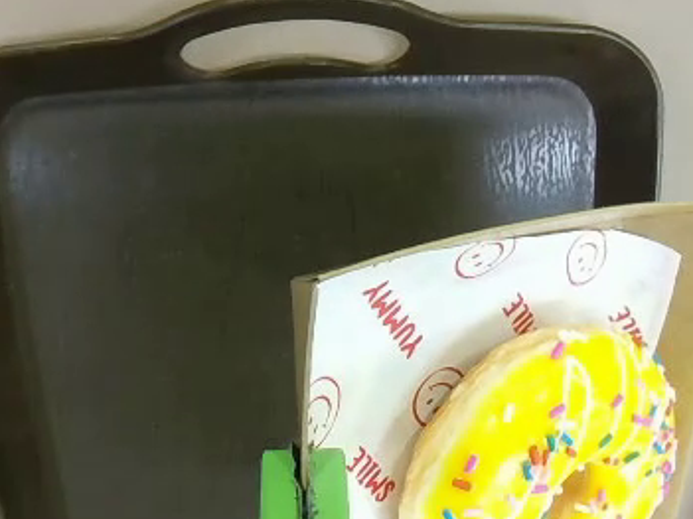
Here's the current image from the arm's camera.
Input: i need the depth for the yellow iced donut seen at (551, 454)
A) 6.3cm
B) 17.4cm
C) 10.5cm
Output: B)
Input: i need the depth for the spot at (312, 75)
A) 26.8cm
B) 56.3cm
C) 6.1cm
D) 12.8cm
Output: A)
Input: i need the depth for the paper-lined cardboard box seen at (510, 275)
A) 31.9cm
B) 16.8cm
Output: B)
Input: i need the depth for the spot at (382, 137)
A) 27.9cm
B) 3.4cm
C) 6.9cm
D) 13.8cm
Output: A)
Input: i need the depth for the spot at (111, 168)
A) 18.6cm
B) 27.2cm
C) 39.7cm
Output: B)
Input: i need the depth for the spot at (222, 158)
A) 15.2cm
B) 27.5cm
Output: B)
